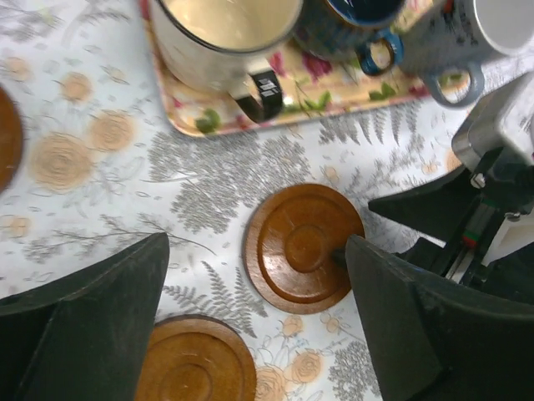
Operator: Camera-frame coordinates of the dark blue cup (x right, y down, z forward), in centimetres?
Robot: 5.4, -12.2, 22.8
